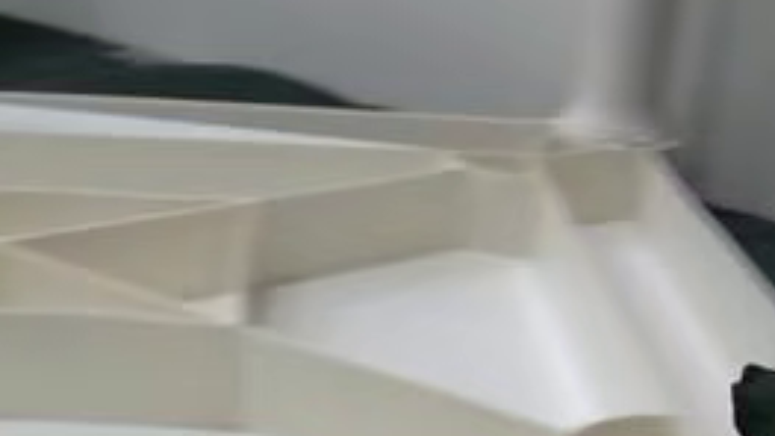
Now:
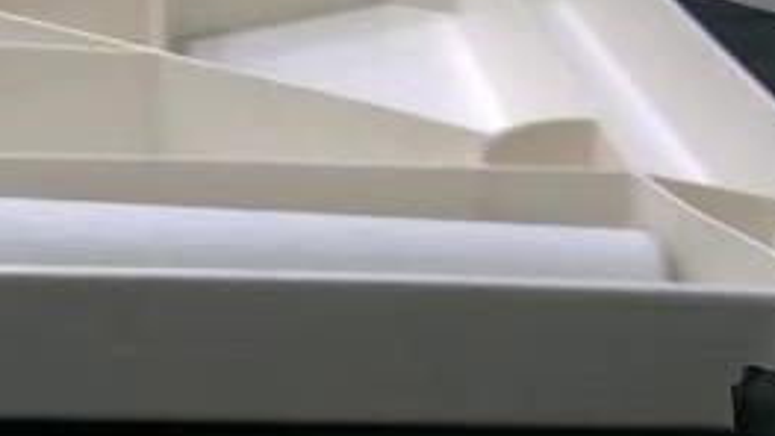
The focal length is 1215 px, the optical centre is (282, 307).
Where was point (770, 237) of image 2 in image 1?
out of view
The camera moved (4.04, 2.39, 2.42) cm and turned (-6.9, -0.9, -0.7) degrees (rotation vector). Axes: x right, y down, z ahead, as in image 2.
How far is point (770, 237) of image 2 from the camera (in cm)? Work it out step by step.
Match in image 1: out of view, so can't triangulate
Depth ≈ 25.6 cm
